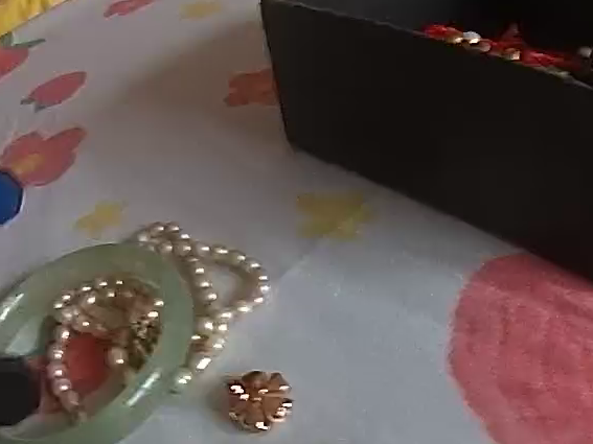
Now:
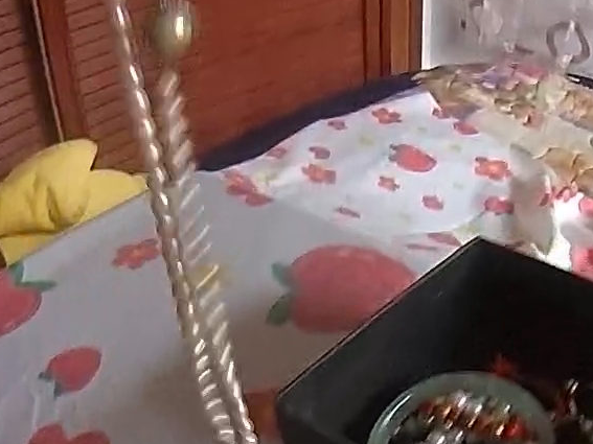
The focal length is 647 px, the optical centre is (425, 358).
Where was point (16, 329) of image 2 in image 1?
[0, 78]
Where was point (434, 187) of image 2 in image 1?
hidden
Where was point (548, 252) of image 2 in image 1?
hidden
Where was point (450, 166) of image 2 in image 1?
out of view
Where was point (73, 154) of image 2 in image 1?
out of view
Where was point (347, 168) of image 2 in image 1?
out of view
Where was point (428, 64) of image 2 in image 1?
out of view
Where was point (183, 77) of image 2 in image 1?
out of view
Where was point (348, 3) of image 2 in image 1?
out of view
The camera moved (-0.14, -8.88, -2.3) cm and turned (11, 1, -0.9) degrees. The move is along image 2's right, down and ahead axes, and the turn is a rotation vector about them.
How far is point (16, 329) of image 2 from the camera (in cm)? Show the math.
Same point in image 1: (0, 78)
Lens distortion: too large to triangulate
Depth ≈ 32.4 cm
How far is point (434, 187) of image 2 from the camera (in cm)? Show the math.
Same point in image 1: hidden, so can't triangulate
Depth ≈ 95.5 cm
